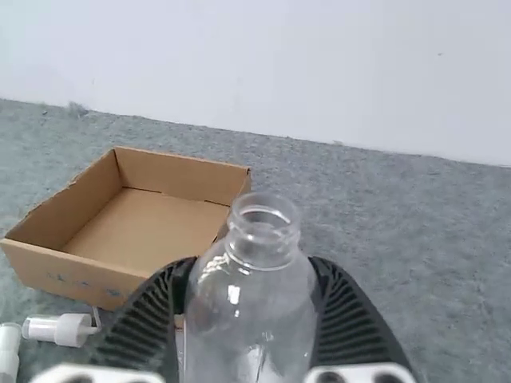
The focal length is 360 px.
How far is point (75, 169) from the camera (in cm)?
45.1
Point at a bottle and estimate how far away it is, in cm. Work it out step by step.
Pixel: (252, 291)
Opposite edges: (188, 287), (318, 288)
Apparent size = sqrt((318 - 188)^2 + (288 - 287)^2) = 130 px
Actual size ≈ 4.1 cm
Distance from the camera = focal length * actual size / apparent size = 360 * 4.1 / 130 = 11.4 cm
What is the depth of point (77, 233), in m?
0.359
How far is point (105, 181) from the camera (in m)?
0.388
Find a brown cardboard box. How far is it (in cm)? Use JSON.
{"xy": [142, 211], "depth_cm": 38.6}
